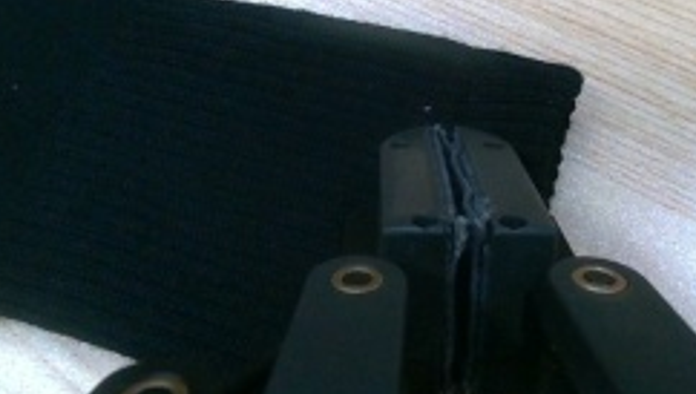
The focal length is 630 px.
> what is distance of the spot at (570, 133) to the camera
around 0.118 meters
> In this picture, how far from the camera is the spot at (150, 12)?
around 0.140 meters
> Camera distance of the spot at (401, 197)?
around 0.083 meters
> Determine whether the spot at (516, 197) is located at a distance greater than 0.19 meters from the camera. Yes or no?
no
> dist the spot at (516, 197) to the spot at (570, 133)?
around 0.045 meters
> Is the distance from the camera to the spot at (642, 173) smaller than the distance from the camera to the spot at (375, 263)? Yes or no?
no
